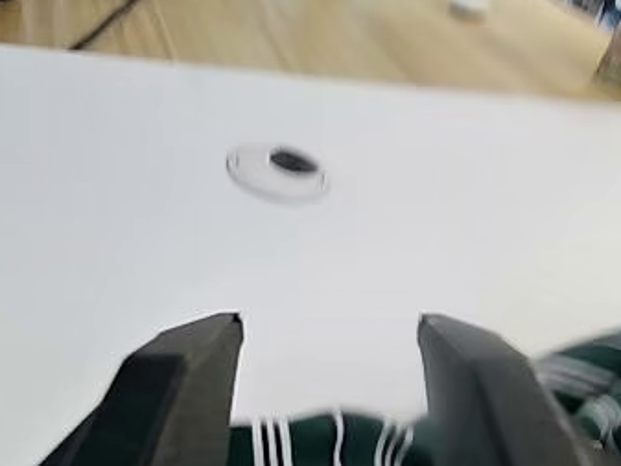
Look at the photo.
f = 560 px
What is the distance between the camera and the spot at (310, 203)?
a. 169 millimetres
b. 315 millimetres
b
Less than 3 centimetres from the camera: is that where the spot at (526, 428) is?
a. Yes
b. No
b
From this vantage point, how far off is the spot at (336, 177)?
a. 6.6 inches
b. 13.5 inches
b
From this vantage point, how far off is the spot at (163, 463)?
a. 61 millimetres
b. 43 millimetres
a
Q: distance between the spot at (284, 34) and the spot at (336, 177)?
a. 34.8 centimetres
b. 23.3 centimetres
b
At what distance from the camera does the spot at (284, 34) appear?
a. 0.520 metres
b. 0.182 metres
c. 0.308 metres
a
